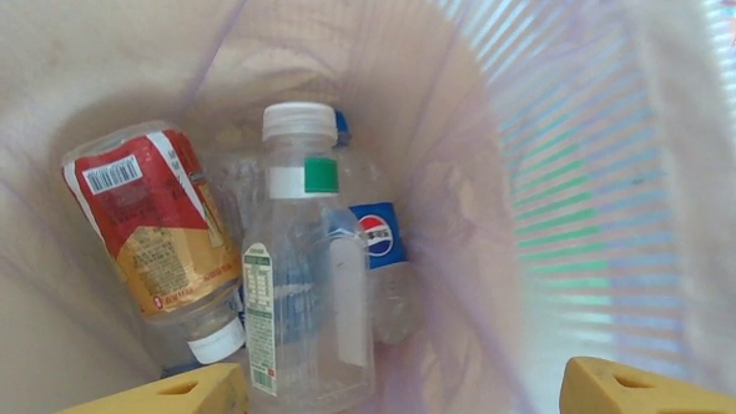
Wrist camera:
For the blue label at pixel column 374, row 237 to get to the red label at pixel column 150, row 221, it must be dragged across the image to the left.
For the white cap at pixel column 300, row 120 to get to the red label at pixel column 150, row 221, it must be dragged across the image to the left.
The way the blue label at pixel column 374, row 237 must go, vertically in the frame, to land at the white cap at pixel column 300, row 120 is up.
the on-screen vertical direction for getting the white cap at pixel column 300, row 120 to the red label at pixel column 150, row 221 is down
